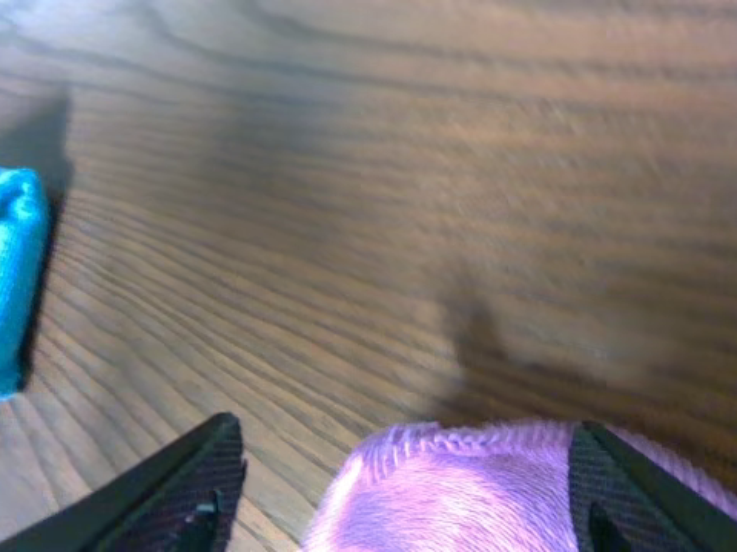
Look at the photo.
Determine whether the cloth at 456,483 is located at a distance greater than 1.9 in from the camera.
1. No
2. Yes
2.

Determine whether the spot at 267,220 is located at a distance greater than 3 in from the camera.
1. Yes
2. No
1.

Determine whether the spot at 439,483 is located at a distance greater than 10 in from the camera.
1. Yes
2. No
2.

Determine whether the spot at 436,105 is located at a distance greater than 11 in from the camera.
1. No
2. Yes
1.

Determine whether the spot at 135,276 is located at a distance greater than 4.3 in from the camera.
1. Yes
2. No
1.

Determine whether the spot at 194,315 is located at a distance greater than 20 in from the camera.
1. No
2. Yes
1.

